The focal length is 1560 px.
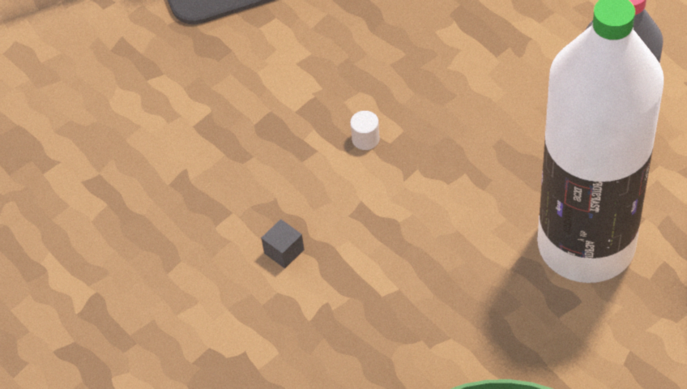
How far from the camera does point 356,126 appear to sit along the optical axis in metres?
1.462

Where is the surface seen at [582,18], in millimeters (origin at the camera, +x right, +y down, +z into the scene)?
(239, -176, 1557)

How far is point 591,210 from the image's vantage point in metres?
1.289

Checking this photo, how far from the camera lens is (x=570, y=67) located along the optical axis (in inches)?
46.95

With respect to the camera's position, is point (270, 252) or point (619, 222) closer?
point (619, 222)

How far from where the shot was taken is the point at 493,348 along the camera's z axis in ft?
4.430

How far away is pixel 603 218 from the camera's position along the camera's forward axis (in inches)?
51.11

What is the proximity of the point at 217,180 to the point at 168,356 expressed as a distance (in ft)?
0.626

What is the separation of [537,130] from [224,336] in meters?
0.360

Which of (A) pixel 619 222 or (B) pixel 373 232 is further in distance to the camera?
(B) pixel 373 232

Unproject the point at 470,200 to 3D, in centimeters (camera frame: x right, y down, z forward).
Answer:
(11.7, 0.6, 144.0)

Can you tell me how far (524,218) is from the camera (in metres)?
1.425

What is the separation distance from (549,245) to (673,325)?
0.127 metres

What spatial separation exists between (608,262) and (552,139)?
0.159 m

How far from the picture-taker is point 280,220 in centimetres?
140.9

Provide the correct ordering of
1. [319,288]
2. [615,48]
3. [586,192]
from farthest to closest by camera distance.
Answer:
[319,288], [586,192], [615,48]

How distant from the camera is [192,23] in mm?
1581
